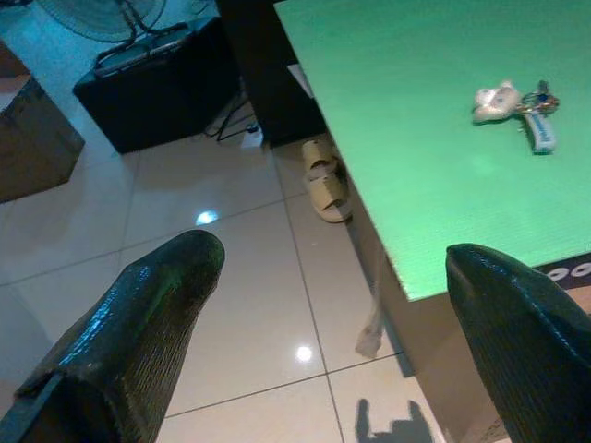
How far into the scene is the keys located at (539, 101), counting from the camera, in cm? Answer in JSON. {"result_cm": 34.1}
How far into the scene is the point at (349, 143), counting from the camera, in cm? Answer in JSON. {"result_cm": 37.2}
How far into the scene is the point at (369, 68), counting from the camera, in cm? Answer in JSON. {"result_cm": 45.7}
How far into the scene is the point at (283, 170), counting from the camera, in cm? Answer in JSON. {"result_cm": 118.6}
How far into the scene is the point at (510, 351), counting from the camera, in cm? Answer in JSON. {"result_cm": 7.3}
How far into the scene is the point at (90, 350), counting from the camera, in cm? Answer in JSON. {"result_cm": 5.8}
